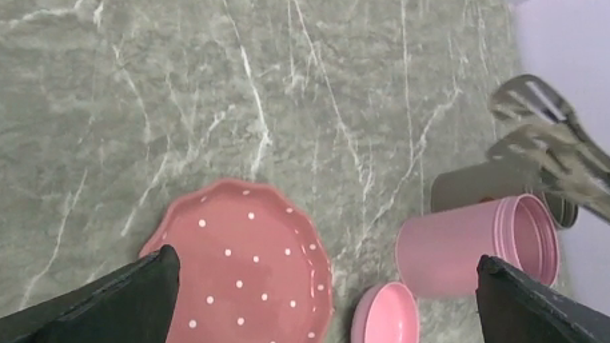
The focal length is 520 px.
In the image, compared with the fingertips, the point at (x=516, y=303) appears lower.
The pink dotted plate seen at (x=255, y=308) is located 341 millimeters from the end effector's fingertips.
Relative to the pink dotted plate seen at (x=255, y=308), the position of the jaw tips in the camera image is higher.
